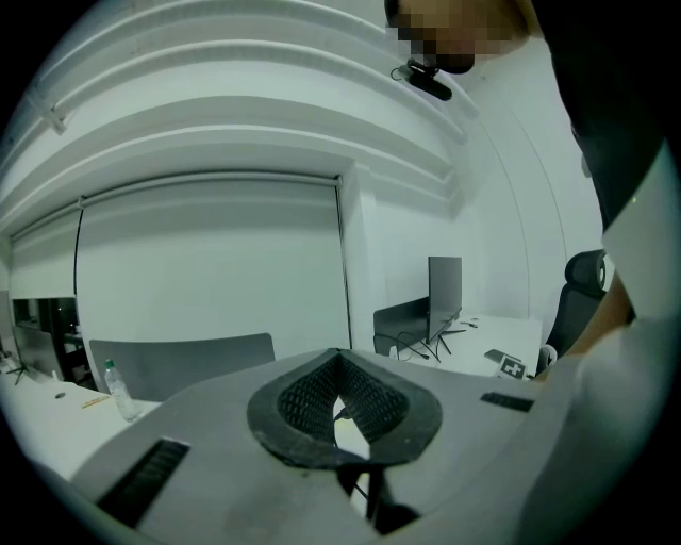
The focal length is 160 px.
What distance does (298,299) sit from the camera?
81.3 cm

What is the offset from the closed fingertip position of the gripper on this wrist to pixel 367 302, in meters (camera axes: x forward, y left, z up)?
(0.665, -0.131, -0.103)

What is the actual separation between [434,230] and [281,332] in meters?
1.21

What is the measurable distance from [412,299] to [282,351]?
0.79 metres

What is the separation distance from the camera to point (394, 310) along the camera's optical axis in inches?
28.57

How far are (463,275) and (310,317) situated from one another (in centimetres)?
128.8

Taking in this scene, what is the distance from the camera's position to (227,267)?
0.68 m

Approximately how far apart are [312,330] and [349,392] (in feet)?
2.61

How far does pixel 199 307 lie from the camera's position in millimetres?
606

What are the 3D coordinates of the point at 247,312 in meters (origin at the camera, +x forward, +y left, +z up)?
(0.701, 0.443, -0.200)

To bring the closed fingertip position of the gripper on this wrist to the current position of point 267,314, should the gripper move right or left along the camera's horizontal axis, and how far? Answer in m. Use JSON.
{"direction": "left", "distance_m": 0.362}

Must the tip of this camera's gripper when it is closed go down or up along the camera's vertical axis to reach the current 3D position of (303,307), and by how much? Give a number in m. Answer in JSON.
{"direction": "down", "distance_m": 0.136}

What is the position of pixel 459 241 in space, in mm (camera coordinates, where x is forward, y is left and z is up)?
(1189, -1034, 260)

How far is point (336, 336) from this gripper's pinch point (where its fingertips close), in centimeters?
84.4

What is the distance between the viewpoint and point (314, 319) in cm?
84.0

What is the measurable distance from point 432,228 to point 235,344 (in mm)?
1311

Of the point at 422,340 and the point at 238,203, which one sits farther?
the point at 422,340

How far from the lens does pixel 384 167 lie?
89.8cm

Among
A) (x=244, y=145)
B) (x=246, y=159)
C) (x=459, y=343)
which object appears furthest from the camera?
(x=459, y=343)

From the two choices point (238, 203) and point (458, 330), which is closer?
point (238, 203)

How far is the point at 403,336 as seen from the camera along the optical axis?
29.58 inches

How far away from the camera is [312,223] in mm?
874

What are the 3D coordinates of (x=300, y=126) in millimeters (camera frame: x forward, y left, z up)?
(672, 206, 775)

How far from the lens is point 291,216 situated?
825 millimetres

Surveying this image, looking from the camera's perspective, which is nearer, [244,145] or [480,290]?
[244,145]

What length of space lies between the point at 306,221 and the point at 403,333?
786 millimetres

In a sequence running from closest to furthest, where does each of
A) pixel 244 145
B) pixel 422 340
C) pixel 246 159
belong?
pixel 244 145, pixel 246 159, pixel 422 340
